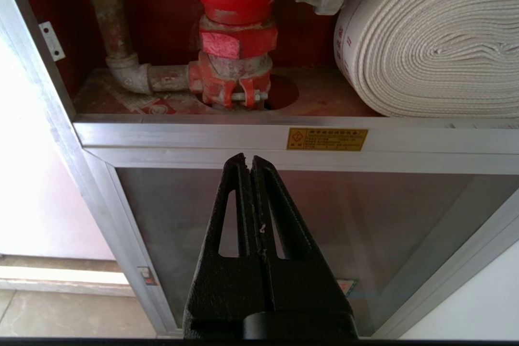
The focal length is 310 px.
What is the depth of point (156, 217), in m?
0.512
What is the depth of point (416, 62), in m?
0.327
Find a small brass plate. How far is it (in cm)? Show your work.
Pixel: (327, 139)
Edges: (287, 138), (365, 140)
Size in the image = √((365 − 287)² + (140 − 138)²) = 78 px
Physical size ≈ 9.0 cm
Depth = focal length × physical size / size in the image = 310 × 9.0 / 78 = 35.8 cm
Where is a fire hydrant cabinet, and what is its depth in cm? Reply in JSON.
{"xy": [211, 139], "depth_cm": 38.1}
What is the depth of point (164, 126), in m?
0.375
